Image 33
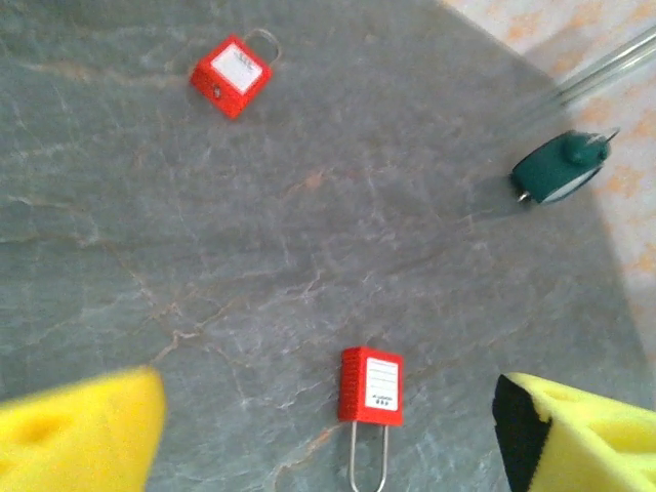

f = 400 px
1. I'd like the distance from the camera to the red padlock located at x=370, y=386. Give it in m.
0.253
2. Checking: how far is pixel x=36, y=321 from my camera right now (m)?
0.183
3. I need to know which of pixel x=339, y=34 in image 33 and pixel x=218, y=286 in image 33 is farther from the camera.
pixel x=339, y=34 in image 33
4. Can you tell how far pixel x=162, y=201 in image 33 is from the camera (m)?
0.235
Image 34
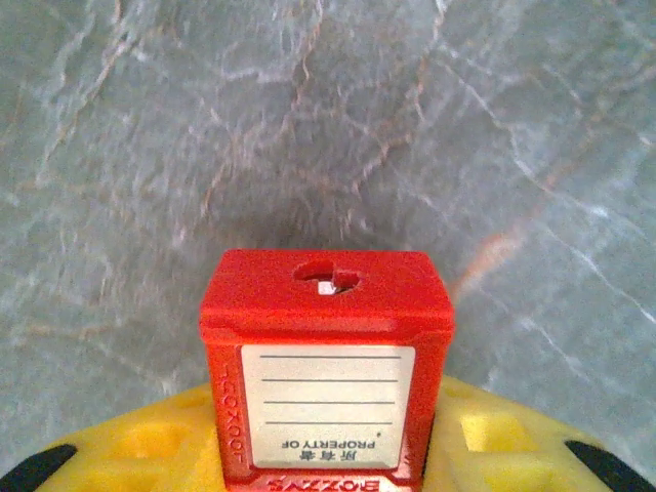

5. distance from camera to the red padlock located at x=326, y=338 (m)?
0.061
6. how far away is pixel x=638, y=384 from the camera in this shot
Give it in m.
0.098
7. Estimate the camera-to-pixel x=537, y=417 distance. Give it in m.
0.069
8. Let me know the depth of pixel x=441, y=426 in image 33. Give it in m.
0.305
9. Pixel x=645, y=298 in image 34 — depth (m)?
0.091
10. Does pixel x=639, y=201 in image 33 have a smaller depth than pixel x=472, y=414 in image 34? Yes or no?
no
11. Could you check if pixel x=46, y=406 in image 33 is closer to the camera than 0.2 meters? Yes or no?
yes
